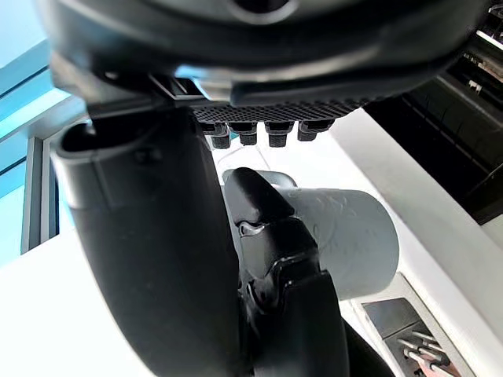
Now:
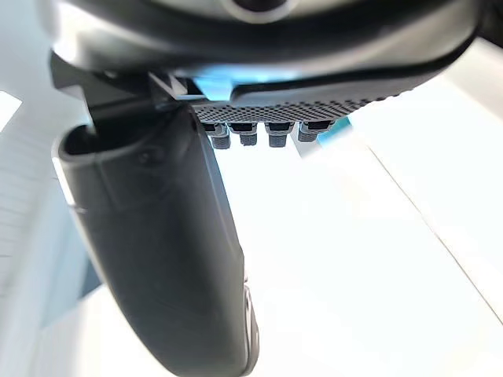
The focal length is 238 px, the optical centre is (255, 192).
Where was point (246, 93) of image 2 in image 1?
on the gripper
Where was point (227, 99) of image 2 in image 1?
on the gripper
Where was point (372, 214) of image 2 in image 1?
hidden
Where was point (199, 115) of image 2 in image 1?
on the gripper
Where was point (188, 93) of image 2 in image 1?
on the gripper
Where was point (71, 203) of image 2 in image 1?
on the gripper
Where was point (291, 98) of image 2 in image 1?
on the gripper
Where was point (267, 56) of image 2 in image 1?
on the gripper
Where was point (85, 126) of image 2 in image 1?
on the gripper
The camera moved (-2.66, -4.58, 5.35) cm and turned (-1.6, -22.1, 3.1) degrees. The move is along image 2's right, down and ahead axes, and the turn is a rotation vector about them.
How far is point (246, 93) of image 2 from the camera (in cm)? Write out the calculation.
In image 1: it moves with the camera, so can't triangulate
Estimated depth: about 6.2 cm
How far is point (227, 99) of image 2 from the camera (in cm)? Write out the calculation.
In image 1: it moves with the camera, so can't triangulate
Estimated depth: about 6.6 cm
